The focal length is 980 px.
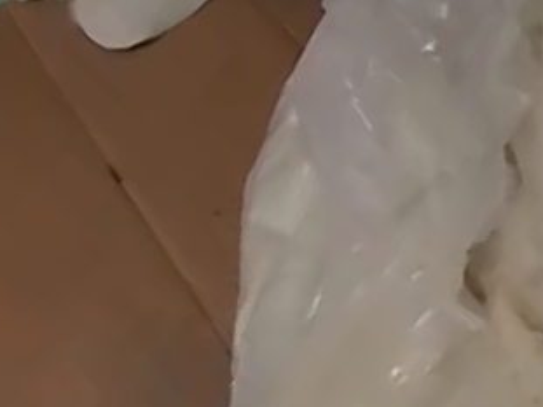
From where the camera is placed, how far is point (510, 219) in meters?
0.58

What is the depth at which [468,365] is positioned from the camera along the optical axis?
1.766 feet

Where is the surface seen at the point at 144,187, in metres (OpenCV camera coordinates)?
(-0.120, -0.015, 0.942)

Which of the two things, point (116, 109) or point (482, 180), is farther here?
point (116, 109)

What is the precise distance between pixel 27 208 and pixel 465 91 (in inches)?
33.98

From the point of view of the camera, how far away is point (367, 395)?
20.58 inches

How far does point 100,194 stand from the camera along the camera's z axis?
1280 millimetres

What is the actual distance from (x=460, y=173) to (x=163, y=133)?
434 mm

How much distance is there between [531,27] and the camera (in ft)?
1.91

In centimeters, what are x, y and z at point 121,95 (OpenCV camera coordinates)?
(-13.0, -9.5, 86.3)

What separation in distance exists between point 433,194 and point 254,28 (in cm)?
41.6

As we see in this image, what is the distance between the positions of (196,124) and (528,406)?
1.574ft

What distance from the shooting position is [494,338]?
547 mm

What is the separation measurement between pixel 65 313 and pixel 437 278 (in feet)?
3.26

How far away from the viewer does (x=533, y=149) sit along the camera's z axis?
1.906 ft

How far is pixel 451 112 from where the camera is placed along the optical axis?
514mm

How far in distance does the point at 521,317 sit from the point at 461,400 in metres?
0.06

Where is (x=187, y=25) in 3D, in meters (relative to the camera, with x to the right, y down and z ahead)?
(-0.073, -0.155, 0.857)

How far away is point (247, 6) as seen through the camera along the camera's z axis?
886 mm

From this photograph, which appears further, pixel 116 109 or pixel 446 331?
pixel 116 109
